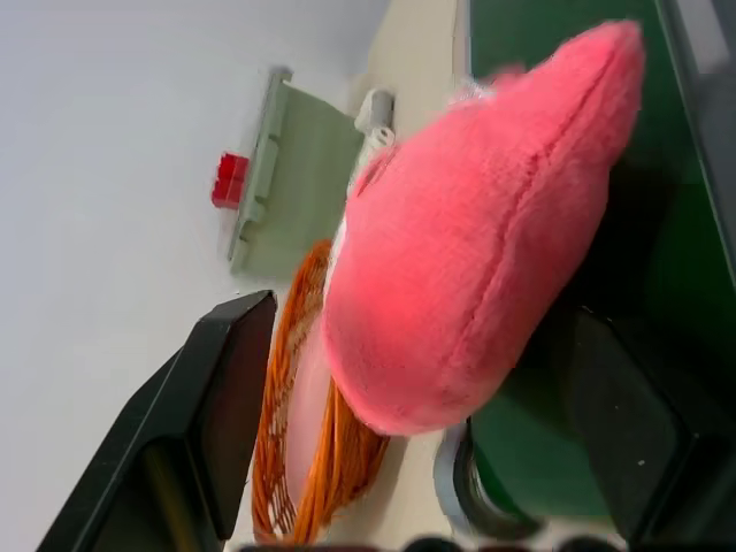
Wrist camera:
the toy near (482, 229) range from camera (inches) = 3.1
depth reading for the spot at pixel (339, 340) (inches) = 4.2
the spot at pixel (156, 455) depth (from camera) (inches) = 2.4
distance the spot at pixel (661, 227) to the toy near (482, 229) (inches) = 1.5
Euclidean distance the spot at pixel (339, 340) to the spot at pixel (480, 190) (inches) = 1.9
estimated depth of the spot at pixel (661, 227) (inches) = 3.4
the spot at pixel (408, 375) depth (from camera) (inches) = 3.5
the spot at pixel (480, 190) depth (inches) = 3.1
